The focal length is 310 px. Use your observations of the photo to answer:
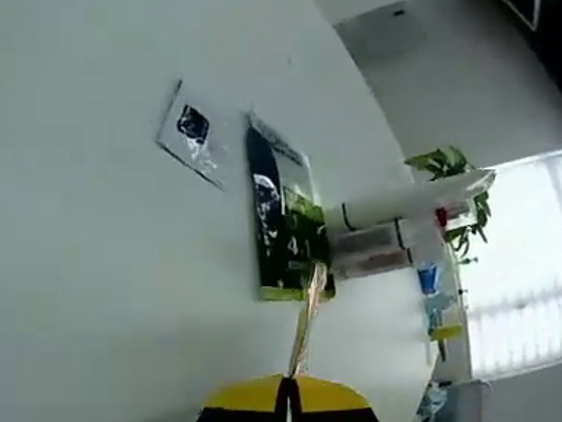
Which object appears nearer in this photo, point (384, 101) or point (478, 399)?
point (478, 399)

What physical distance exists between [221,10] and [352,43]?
3227 mm

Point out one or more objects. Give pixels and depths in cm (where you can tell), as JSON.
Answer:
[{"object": "packet", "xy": [283, 213], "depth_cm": 25.5}, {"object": "thin gold foil sachet", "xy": [307, 304]}, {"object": "small clear sachet", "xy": [193, 132]}, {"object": "white table", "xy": [24, 275], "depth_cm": 8.4}]

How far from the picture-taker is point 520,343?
169.0cm

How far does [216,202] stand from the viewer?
7.71 inches

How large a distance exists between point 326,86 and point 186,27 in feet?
1.190

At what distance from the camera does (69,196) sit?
11.1cm

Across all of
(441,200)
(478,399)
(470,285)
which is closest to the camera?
(441,200)

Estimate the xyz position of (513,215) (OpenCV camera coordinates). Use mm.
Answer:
(1838, -5, 1946)

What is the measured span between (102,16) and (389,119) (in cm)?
282.2

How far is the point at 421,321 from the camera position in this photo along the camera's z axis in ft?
2.707

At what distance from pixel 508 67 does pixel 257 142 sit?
3.116m

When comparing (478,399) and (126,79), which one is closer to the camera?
(126,79)

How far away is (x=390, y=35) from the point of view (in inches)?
107.41

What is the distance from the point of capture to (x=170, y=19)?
19.9cm

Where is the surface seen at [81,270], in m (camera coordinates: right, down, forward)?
(-0.083, 0.023, 0.107)

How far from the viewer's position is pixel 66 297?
98mm

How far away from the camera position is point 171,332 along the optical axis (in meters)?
0.137
